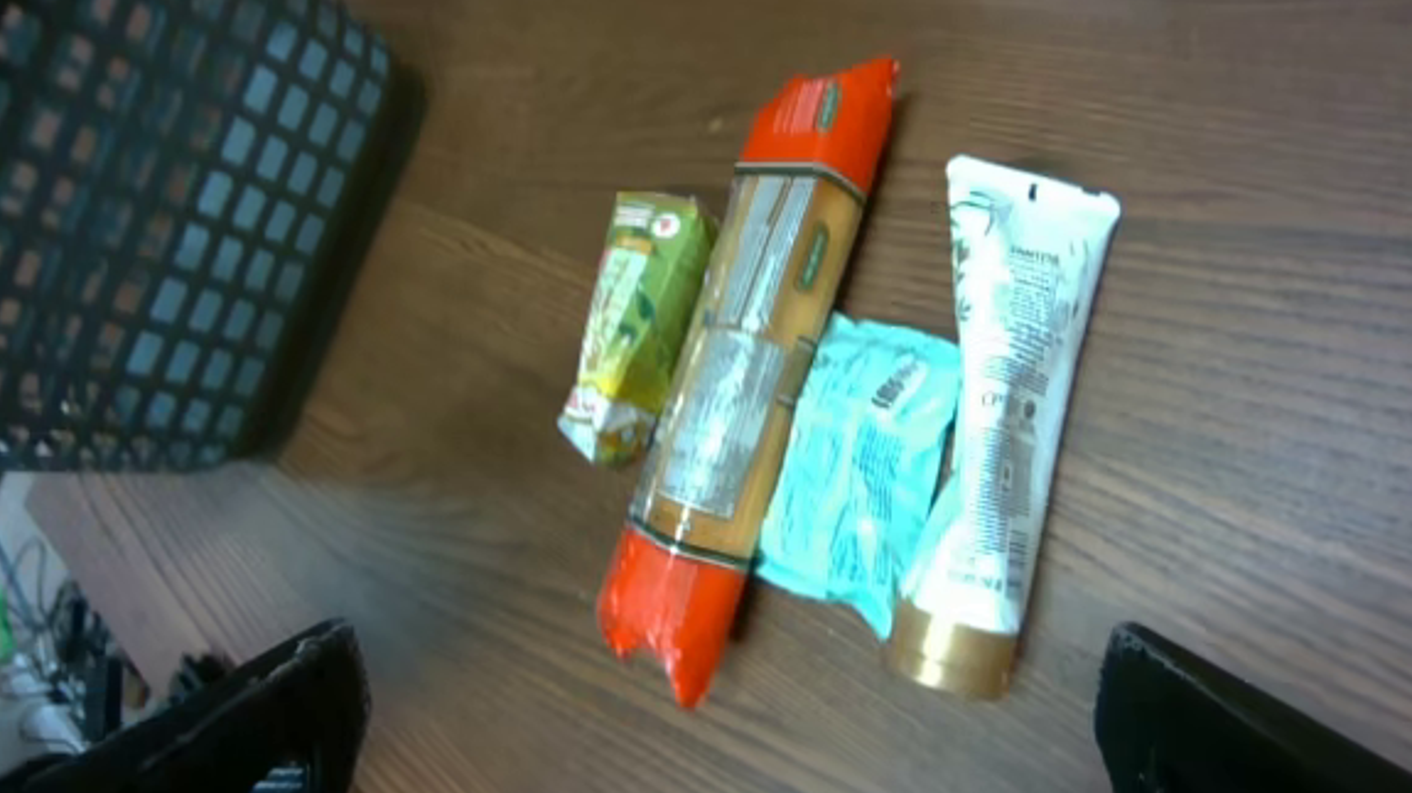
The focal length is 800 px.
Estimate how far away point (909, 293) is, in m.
0.38
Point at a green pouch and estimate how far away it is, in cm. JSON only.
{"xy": [639, 325], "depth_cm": 40.2}
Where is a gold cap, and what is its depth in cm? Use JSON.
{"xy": [954, 654], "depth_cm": 28.9}
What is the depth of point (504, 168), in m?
0.55
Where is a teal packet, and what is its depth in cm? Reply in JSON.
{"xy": [858, 462], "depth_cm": 33.8}
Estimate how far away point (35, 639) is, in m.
2.16
